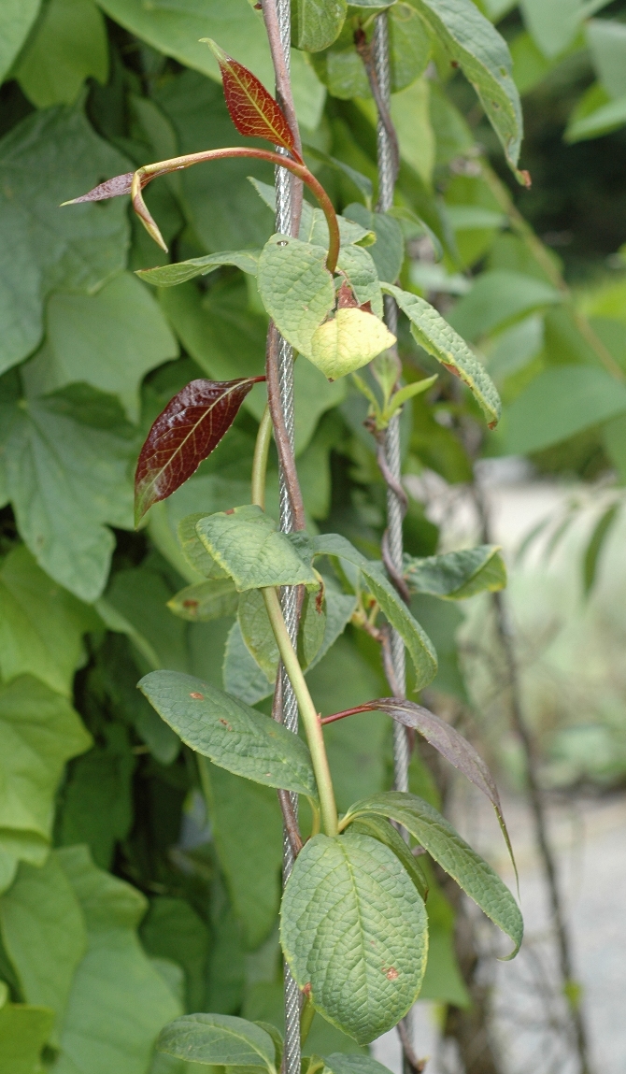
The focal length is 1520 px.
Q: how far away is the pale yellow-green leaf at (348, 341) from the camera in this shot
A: 0.517 meters
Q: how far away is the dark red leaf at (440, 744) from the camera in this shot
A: 0.554 meters
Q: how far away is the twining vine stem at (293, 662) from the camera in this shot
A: 0.550 meters
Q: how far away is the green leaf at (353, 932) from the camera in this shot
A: 0.506 meters
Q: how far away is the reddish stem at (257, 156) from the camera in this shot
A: 0.528 meters
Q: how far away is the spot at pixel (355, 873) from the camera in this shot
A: 0.518 meters
